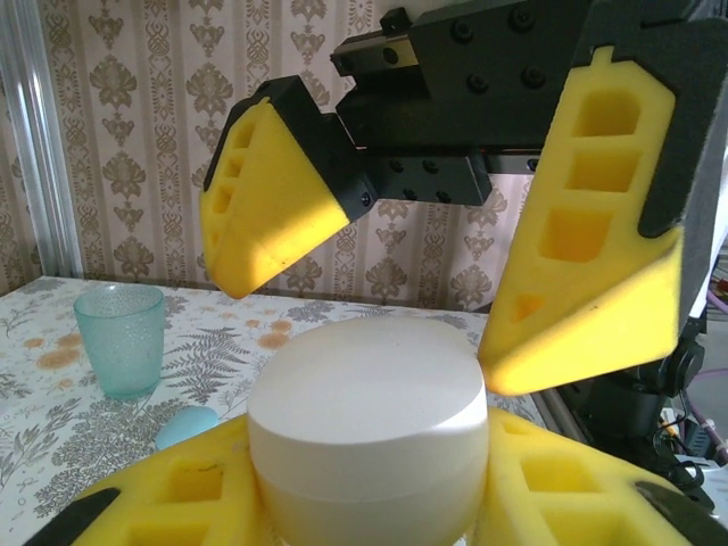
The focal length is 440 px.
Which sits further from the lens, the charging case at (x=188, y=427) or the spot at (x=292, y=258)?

the charging case at (x=188, y=427)

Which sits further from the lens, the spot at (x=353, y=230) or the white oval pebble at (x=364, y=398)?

the spot at (x=353, y=230)

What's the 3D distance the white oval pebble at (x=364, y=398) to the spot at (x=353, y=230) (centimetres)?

approximately 64.7 cm

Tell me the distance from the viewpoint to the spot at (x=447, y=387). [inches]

approximately 2.7 in

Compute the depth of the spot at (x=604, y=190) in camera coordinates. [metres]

approximately 0.080 m

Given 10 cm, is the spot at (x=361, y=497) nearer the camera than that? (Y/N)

Y

